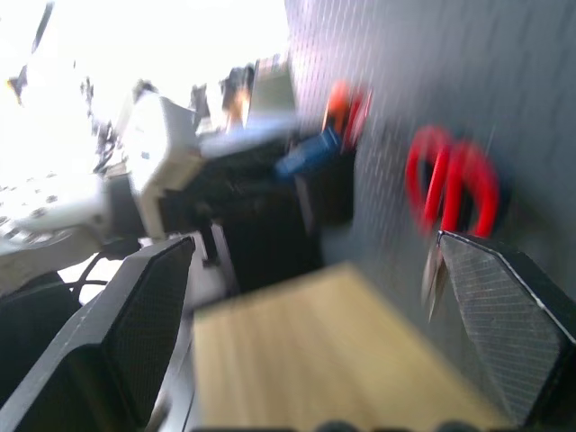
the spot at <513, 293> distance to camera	7.3 cm
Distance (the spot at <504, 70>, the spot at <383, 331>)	33.7 cm
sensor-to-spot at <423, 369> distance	39.0 cm
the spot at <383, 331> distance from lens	45.7 cm
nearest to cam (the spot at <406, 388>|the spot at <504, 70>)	the spot at <504, 70>
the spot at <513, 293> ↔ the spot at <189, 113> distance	18.8 cm
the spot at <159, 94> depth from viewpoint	20.0 cm
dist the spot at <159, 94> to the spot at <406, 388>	36.6 cm
